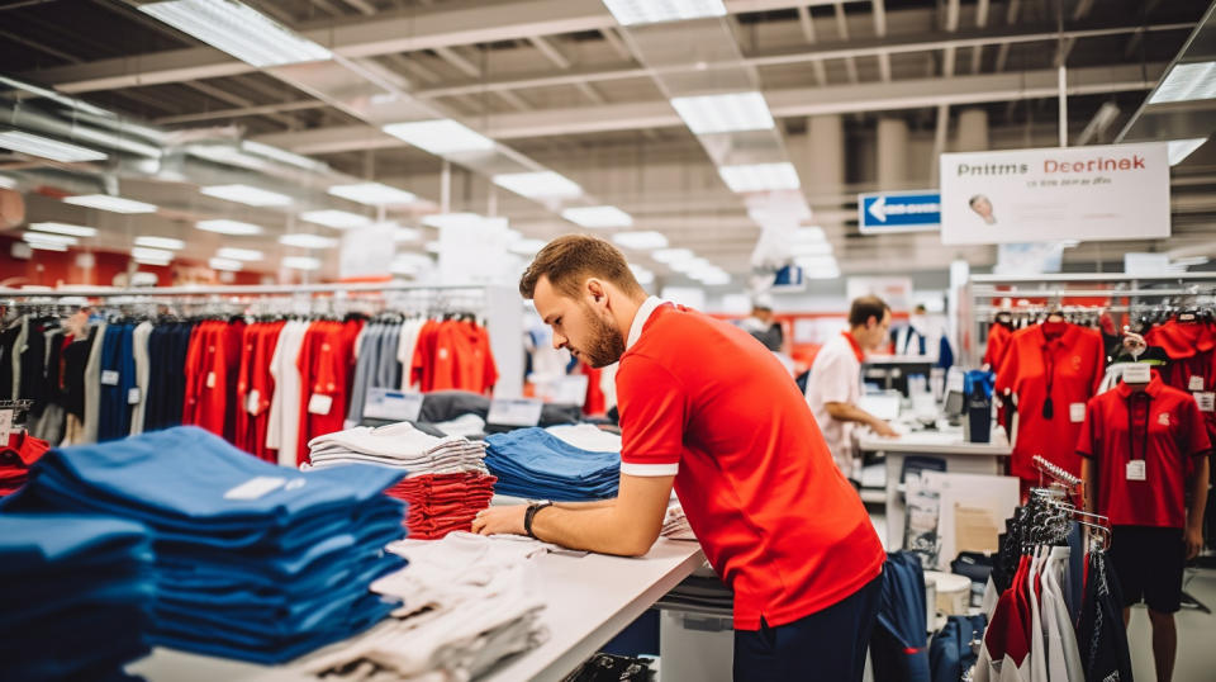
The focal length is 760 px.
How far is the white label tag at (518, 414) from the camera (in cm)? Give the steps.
Edge pixels: (488, 411), (542, 412)
Real size ≈ 24.6 cm
Size in the image = √((542 - 488)² + (412 - 411)²) = 54 px
Depth = focal length × real size / size in the image = 760 × 24.6 / 54 = 346.2 cm
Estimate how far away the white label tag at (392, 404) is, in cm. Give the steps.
Edge pixels: (364, 402), (421, 408)
Real size ≈ 27.4 cm
Size in the image = √((421 - 364)² + (408 - 402)²) = 57 px
Depth = focal length × real size / size in the image = 760 × 27.4 / 57 = 365.3 cm
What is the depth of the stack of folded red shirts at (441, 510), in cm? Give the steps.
Edge pixels: (386, 493), (494, 487)
Real size ≈ 26.1 cm
Size in the image = √((494 - 386)² + (493 - 487)²) = 108 px
Depth = focal length × real size / size in the image = 760 × 26.1 / 108 = 183.7 cm
